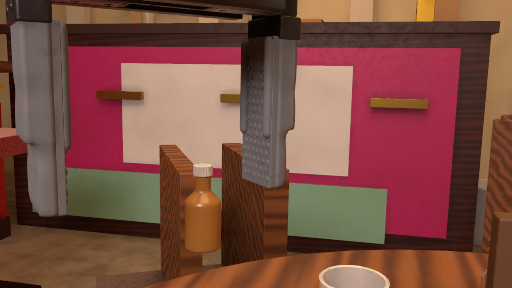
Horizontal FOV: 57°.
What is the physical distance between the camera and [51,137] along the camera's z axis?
0.18 metres

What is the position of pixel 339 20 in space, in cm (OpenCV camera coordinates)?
(70.9, -104.9, 404.3)

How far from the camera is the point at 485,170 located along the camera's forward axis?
3.95m

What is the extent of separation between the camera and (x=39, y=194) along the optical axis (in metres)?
0.18

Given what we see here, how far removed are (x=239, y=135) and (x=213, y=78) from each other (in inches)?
14.53

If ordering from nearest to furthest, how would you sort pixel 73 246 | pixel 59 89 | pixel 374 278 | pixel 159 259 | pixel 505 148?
pixel 59 89 → pixel 374 278 → pixel 505 148 → pixel 159 259 → pixel 73 246

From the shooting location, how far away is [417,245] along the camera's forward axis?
2.72m

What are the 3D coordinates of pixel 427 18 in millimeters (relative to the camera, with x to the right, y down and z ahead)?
(1027, -752, 2852)

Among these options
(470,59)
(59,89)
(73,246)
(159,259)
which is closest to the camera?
(59,89)

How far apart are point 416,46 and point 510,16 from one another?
1.70 meters

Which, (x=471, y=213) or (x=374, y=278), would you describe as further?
(x=471, y=213)

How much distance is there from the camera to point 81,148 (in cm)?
307.9

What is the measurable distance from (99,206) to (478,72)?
2.40 meters

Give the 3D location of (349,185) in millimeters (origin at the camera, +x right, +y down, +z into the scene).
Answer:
(535, 237, 2724)

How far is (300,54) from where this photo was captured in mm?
2683

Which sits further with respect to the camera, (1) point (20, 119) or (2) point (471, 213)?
(2) point (471, 213)

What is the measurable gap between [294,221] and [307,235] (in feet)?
0.37

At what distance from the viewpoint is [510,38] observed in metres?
3.77

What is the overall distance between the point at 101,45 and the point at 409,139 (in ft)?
6.38

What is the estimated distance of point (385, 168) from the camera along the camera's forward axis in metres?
2.67

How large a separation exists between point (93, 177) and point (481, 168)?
120.15 inches

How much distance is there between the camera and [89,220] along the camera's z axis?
3.19m
